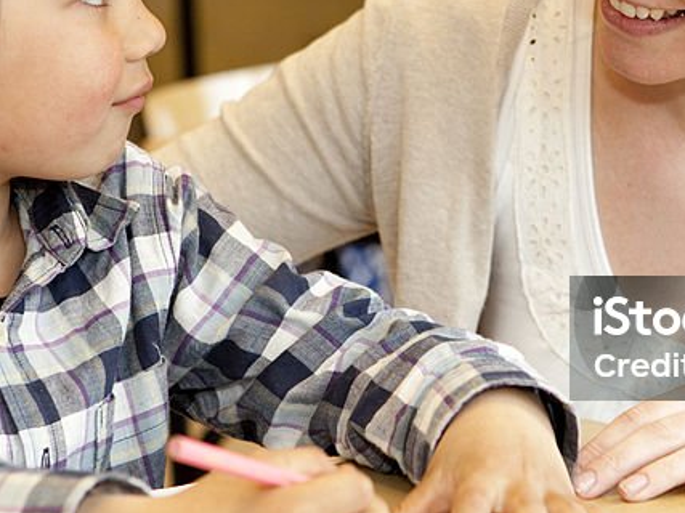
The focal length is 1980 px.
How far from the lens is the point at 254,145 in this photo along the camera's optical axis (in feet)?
4.74

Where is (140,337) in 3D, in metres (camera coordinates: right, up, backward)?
(-0.11, -0.04, -1.08)

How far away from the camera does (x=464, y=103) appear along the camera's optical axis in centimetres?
140

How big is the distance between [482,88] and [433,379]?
443mm

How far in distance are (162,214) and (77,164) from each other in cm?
9

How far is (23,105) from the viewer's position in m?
1.01

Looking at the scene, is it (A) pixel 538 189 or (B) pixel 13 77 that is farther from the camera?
(A) pixel 538 189

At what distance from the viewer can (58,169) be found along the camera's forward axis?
102 centimetres

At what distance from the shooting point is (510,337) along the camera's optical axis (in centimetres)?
140

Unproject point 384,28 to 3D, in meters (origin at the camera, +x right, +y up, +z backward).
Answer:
(0.03, 0.17, -1.44)

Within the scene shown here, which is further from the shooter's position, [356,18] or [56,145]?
[356,18]

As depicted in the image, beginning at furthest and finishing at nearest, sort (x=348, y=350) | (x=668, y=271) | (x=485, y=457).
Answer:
(x=668, y=271) > (x=348, y=350) > (x=485, y=457)

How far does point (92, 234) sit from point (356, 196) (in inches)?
17.9

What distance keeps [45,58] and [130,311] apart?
15cm

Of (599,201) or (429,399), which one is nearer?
(429,399)

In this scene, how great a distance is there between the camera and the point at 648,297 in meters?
1.39

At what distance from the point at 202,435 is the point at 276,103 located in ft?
3.69

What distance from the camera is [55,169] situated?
1.02m

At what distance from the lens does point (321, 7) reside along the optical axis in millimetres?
5107

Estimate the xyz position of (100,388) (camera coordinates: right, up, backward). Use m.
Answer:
(-0.13, -0.07, -1.04)

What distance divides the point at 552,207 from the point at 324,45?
22 centimetres

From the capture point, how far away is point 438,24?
1425mm

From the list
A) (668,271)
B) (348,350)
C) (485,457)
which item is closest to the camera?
(485,457)
